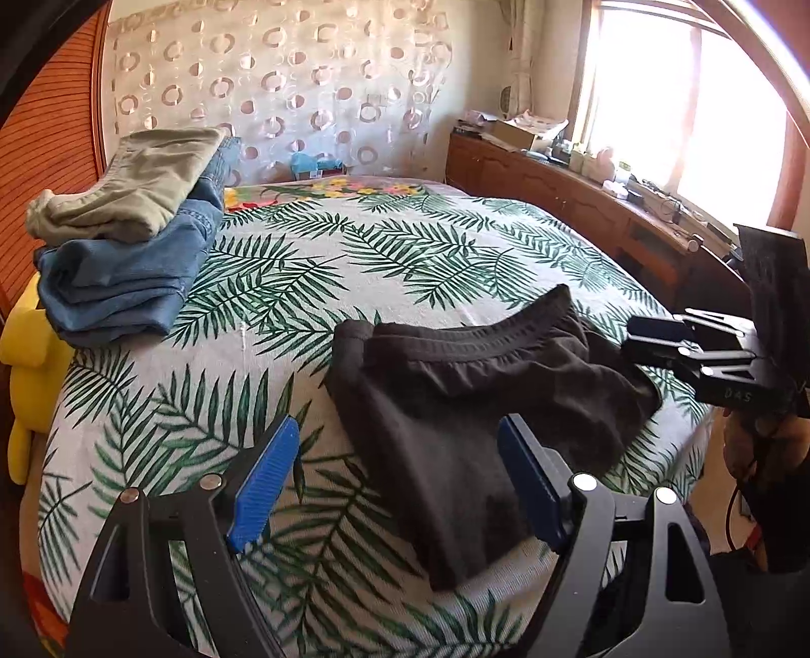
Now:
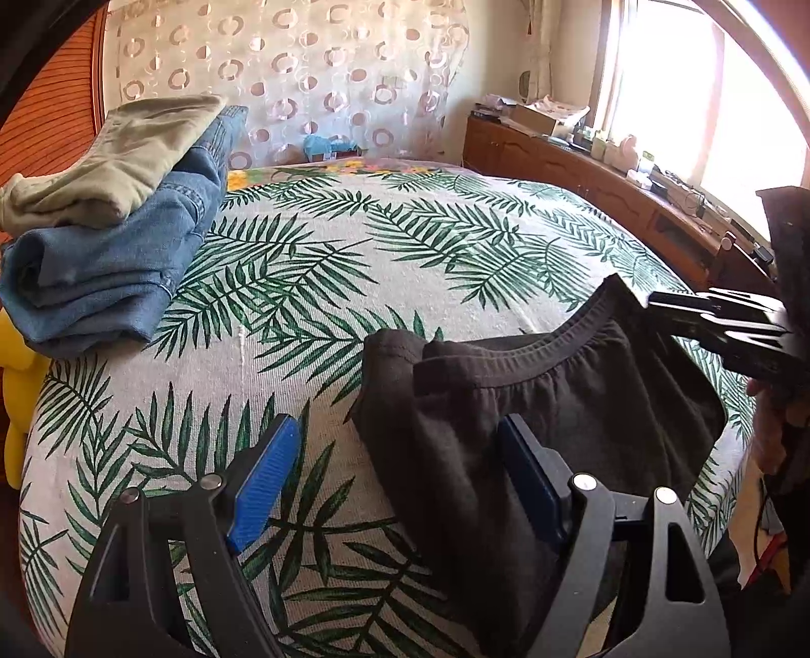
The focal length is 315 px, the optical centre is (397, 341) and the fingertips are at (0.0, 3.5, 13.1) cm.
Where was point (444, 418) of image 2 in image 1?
[388, 381]
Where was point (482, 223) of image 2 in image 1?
[441, 239]
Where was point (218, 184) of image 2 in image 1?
[221, 209]
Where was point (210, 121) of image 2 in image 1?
[212, 153]
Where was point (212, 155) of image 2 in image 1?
[215, 184]
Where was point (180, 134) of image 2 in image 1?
[190, 166]
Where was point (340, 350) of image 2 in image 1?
[318, 338]
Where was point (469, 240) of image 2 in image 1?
[427, 254]
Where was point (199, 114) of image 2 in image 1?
[203, 147]
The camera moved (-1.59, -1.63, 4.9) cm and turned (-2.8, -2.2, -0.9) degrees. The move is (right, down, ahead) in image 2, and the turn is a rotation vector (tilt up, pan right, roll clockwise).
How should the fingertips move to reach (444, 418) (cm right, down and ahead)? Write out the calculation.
Same point in image 1: (388, 381)
Lens distortion: small
With the camera's turn undone = (388, 381) rotated by (2.8, 2.2, 0.9) degrees = (400, 365)
Shift in y = 365 − 418 = -53 px
Pixels from centre = 365 − 341 = 24 px
Depth = (focal length × move down − pixels from centre × move ahead) / shift = (315 × (-1.63) − 24 × 4.9) / (-53) = (-513.45 − 117.6) / (-53) = -631.05 / (-53) = 11.9 cm
Right of the camera = (x − centre x) × depth / focal length = (444 − 397) × 11.9 / 315 = 1.8 cm
Down from the camera = (y − centre y) × depth / focal length = (418 − 341) × 11.9 / 315 = 2.9 cm
From the fingertips = (right, down, depth) − fingertips = (1.8, 2.9, 11.9) − (0.0, 3.5, 13.1) = (1.8, -0.6, -1.2) cm
Between the fingers? yes
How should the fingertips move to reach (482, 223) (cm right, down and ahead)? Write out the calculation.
Same point in image 1: (441, 239)
Lens distortion: too large to triangulate
Depth by eye ≈ 26.4 cm
Right of the camera ≈ 7.6 cm
Down from the camera ≈ -10.6 cm
From the fingertips = (right, down, depth) − fingertips = (7.6, -10.6, 26.4) − (0.0, 3.5, 13.1) = (7.6, -14.1, 13.3) cm
Between the fingers? no
